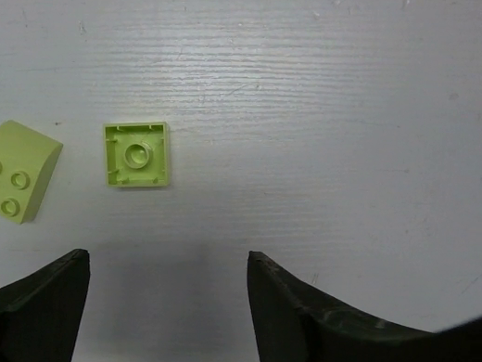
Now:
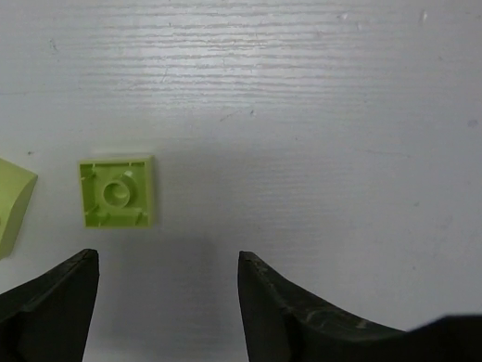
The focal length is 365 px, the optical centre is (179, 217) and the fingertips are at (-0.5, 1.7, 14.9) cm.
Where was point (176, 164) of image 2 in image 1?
[190, 133]
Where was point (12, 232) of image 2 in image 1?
[38, 195]
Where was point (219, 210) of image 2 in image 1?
[227, 175]
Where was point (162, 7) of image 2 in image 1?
out of view
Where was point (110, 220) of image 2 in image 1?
[130, 179]
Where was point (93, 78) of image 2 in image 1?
[116, 56]
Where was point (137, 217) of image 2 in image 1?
[154, 177]
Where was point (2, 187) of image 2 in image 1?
[32, 151]
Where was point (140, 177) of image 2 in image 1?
[158, 140]
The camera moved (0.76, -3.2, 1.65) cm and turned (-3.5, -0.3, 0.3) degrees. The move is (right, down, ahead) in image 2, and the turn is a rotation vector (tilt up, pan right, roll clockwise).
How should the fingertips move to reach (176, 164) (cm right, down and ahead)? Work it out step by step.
Match in image 1: (190, 133)
Lens distortion: small
Without the rotation = (190, 133) rotated by (3.5, 0.3, -0.3) degrees = (192, 109)
Disparity in y = 109 - 164 = -55 px
Pixels from centre = 109 - 217 = -108 px
Depth = (focal length × move down - pixels from centre × move ahead) / disparity = (365 × (-3.2) - (-108) × 1.65) / (-55) = (-1168 - (-178.2)) / (-55) = -989.8 / (-55) = 18.0 cm
Right of the camera = (x - centre x) × depth / focal length = (176 - 179) × 18.0 / 365 = -0.1 cm
Down from the camera = (y - centre y) × depth / focal length = (164 - 217) × 18.0 / 365 = -2.6 cm
Offset = (right, down, depth) - fingertips = (-0.1, -2.6, 18.0) - (-0.5, 1.7, 14.9) = (0.4, -4.3, 3.1) cm
If I closed now, would that point be between the fingertips? no
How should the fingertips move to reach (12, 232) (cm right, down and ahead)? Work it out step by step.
Match in image 1: (38, 195)
Lens distortion: small
Without the rotation = (38, 195) rotated by (3.5, 0.3, -0.3) degrees = (39, 173)
Disparity in y = 173 - 232 = -59 px
Pixels from centre = 173 - 217 = -44 px
Depth = (focal length × move down - pixels from centre × move ahead) / disparity = (365 × (-3.2) - (-44) × 1.65) / (-59) = (-1168 - (-72.6)) / (-59) = -1095.4 / (-59) = 18.6 cm
Right of the camera = (x - centre x) × depth / focal length = (12 - 179) × 18.6 / 365 = -8.5 cm
Down from the camera = (y - centre y) × depth / focal length = (232 - 217) × 18.6 / 365 = 0.8 cm
Offset = (right, down, depth) - fingertips = (-8.5, 0.8, 18.6) - (-0.5, 1.7, 14.9) = (-8.0, -0.9, 3.7) cm
If I closed now, would that point be between the fingertips? no
